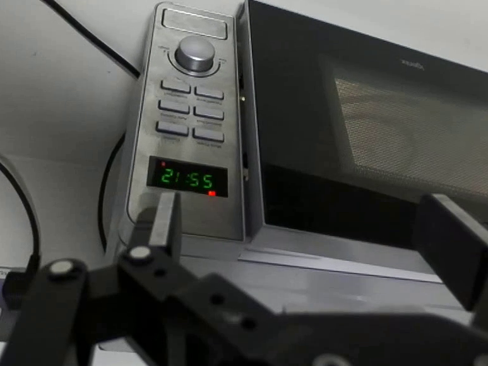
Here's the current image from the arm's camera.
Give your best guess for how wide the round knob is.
About 0.031 m.
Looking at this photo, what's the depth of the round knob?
About 0.352 m.
